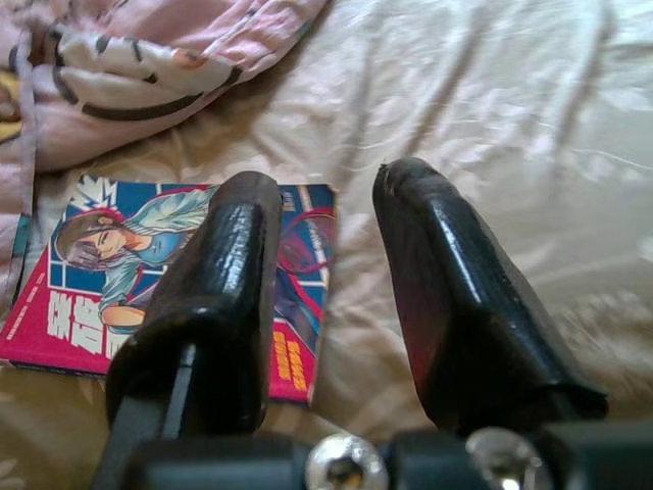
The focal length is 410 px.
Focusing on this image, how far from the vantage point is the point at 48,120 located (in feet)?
1.109

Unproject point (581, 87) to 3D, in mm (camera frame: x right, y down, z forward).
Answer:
(228, -137, 366)

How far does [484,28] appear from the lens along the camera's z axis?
425 millimetres

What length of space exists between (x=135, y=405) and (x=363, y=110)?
13.46 inches

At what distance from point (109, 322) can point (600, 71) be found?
0.456 metres

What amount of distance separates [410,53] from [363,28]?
0.067m

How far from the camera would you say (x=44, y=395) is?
0.256 metres

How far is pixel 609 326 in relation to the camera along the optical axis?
0.260 m

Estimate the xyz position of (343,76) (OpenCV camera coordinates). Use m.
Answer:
(0.017, -0.159, 0.397)

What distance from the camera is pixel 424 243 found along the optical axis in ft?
0.228

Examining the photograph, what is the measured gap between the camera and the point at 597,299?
0.265 metres

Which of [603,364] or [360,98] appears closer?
[603,364]

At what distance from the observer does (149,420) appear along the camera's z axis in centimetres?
6.4

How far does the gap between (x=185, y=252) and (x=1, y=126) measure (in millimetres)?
346

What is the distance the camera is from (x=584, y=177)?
313 millimetres

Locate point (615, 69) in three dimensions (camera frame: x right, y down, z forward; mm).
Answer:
(265, -156, 375)

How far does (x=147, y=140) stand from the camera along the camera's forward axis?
1.195ft

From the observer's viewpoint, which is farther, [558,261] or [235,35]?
[235,35]

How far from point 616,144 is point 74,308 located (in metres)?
0.421

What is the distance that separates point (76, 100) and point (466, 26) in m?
0.382

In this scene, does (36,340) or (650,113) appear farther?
(650,113)
